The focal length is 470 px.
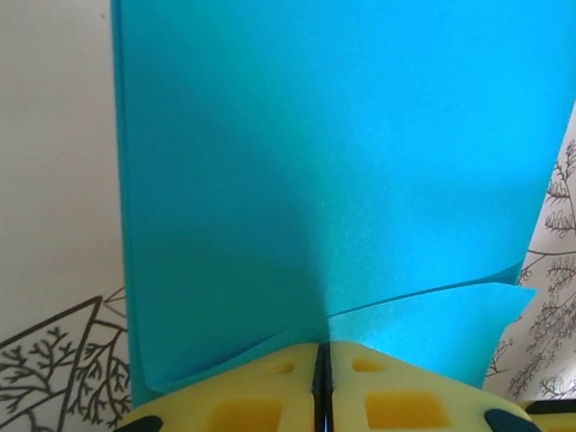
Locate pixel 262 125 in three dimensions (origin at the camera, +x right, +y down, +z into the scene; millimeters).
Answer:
(-4, -14, 70)

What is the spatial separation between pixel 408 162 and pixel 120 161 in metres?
0.05

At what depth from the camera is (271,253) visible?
0.260 feet

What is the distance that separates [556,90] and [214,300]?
0.300 ft

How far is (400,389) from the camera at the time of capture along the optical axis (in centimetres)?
7.1

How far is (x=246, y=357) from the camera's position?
0.09 metres

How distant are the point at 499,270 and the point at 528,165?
29mm

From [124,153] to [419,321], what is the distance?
0.254 feet

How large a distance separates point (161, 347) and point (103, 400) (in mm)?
11

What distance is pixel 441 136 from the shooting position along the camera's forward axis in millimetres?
90

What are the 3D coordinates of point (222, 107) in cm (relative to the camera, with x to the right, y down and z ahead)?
(-0.9, -1.5, 6.5)

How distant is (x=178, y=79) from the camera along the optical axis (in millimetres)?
61

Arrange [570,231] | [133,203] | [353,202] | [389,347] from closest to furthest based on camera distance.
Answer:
1. [133,203]
2. [353,202]
3. [389,347]
4. [570,231]

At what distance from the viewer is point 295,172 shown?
7.6 cm

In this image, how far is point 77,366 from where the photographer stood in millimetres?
69

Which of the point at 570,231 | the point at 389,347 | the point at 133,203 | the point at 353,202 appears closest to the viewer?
the point at 133,203

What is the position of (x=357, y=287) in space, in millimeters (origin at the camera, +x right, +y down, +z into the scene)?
(14, 14, 93)

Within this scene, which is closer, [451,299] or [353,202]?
[353,202]

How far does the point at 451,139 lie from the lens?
0.09 m

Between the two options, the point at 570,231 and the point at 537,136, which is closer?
the point at 537,136

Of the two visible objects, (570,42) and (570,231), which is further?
(570,231)

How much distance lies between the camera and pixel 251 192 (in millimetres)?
73

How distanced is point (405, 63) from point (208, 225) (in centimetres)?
4.3
